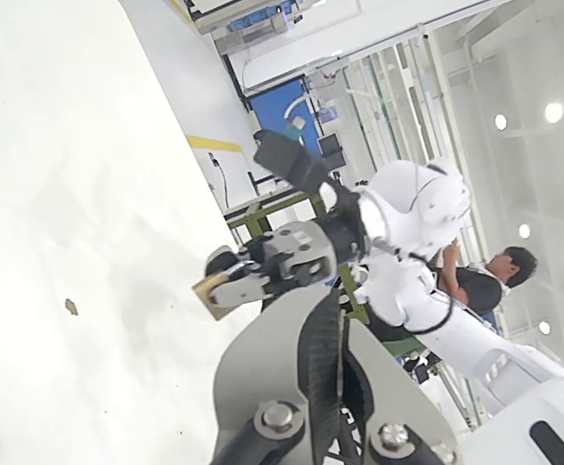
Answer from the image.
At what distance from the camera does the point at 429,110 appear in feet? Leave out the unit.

18.9

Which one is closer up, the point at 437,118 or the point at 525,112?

point at 525,112

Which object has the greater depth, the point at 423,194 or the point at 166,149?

point at 166,149

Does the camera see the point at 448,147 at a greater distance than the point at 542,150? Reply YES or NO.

YES

